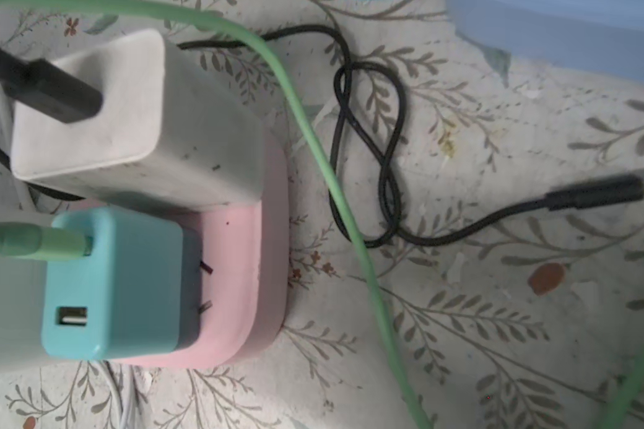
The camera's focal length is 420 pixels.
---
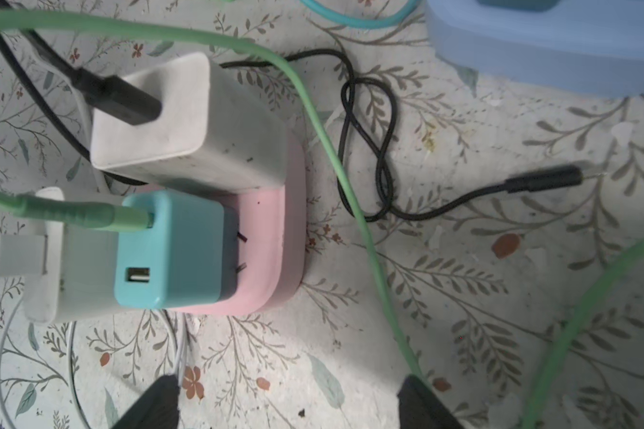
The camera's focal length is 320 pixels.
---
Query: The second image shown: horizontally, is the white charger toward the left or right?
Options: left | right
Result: left
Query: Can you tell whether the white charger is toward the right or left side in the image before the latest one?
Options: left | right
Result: left
